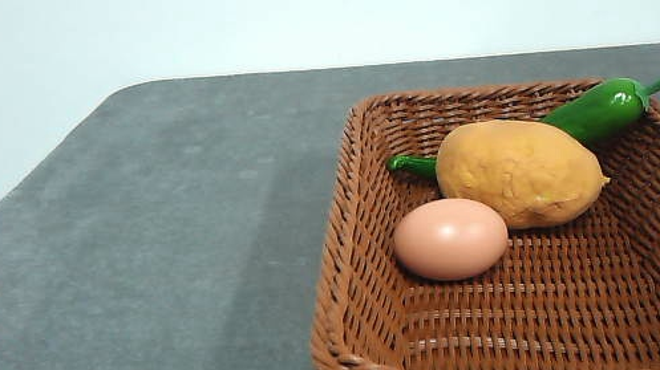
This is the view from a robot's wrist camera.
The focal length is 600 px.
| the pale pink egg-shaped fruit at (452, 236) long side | 2.3 inches |
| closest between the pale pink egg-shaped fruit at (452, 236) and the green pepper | The pale pink egg-shaped fruit |
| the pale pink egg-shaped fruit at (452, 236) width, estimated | 1.7 inches |
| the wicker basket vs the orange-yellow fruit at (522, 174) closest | The wicker basket |
